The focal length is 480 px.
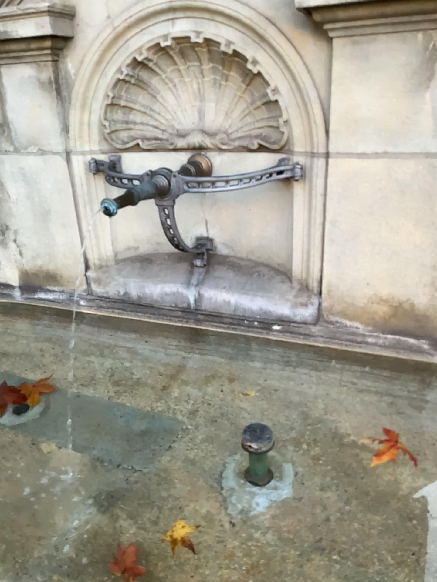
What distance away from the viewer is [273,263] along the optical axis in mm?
1672

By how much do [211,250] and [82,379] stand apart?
30.9 inches

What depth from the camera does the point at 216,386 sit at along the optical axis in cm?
188

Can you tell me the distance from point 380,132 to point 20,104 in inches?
48.5

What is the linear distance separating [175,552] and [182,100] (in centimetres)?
133

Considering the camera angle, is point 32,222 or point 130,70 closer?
point 130,70

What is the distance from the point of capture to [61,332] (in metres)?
2.08

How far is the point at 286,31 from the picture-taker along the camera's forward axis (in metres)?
1.31

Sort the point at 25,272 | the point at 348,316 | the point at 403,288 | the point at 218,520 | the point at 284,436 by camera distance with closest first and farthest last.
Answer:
the point at 218,520
the point at 284,436
the point at 403,288
the point at 348,316
the point at 25,272

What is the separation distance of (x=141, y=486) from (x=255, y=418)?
0.50 meters

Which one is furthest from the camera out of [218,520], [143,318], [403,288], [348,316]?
[143,318]

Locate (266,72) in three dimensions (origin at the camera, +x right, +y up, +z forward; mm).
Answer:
(143, 623, 1396)

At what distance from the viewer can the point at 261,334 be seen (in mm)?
1697

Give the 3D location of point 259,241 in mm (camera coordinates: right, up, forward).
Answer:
(148, 154, 1678)

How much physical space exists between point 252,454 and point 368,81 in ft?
3.33

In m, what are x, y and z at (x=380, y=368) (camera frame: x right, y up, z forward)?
(0.54, -0.28, 1.59)

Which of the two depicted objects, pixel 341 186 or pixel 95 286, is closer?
pixel 341 186

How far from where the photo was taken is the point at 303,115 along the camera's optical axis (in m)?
1.39

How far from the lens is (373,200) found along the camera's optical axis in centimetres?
138

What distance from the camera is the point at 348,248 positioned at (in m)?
1.46

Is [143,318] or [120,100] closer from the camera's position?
[120,100]

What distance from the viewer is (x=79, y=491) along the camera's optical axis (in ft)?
3.56

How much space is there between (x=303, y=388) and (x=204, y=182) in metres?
0.74
